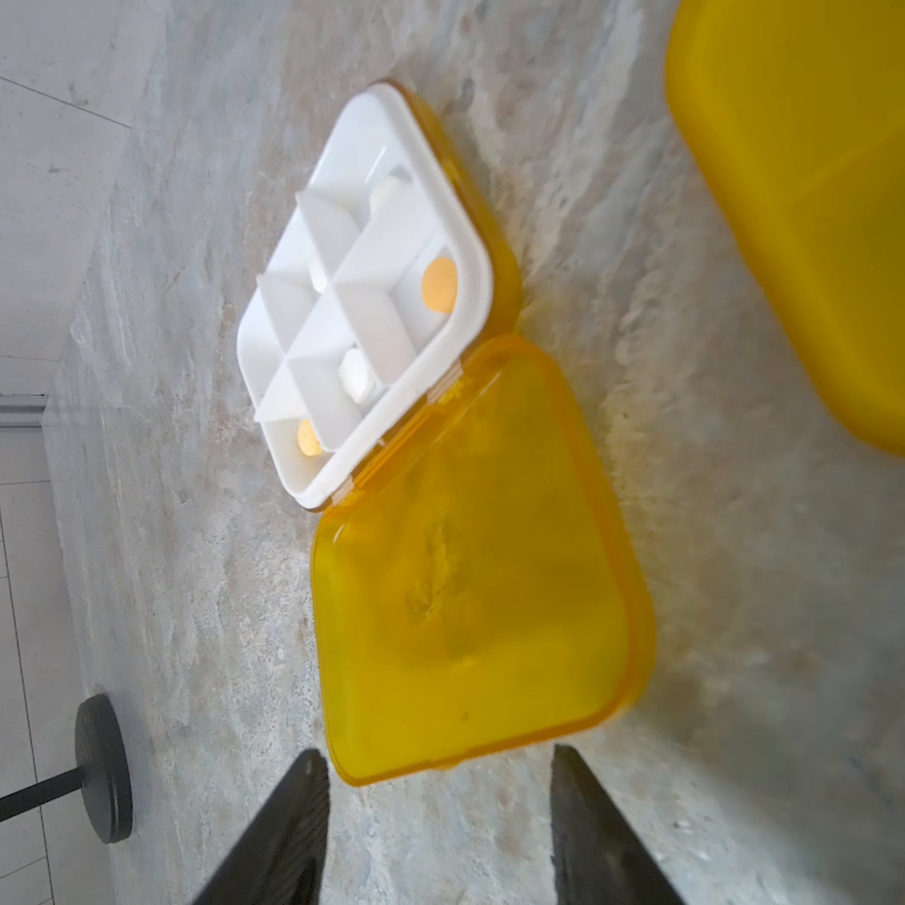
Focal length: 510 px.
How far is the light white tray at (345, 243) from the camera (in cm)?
14.5
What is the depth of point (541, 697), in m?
0.118
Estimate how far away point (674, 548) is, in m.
0.097
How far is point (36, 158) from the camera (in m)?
0.308
